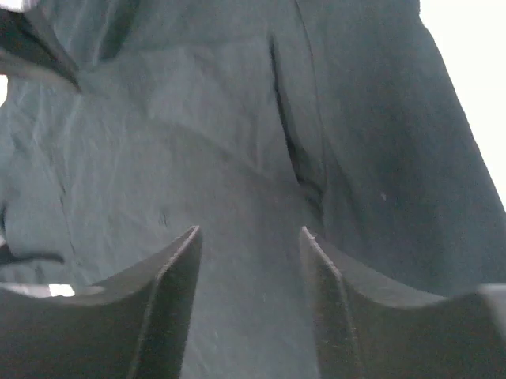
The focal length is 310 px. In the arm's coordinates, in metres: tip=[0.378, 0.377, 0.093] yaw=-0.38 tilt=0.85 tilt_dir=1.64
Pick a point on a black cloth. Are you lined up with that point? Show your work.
Black cloth: pixel (248, 120)
Spot straight below the gripper: (298, 208)
Offset right in the picture ≈ -0.036 m
Offset up in the picture ≈ 0.061 m
Picture right, in the arm's axes = (cos(yaw), sin(yaw)) = (cos(-0.38), sin(-0.38)) = (0.929, -0.371)
Picture up, in the arm's axes = (-sin(yaw), cos(yaw)) = (0.371, 0.929)
Move = offset right · picture right + offset up · picture up = -0.036 · (0.929, -0.371) + 0.061 · (0.371, 0.929) = (-0.011, 0.070) m
Goal = tip + move = (0.378, 0.377) + (-0.011, 0.070) = (0.367, 0.447) m
Distance to move = √((-0.011)² + 0.070²) = 0.071 m
Lined up (within 0.02 m)? 0.071 ≥ 0.02, so no
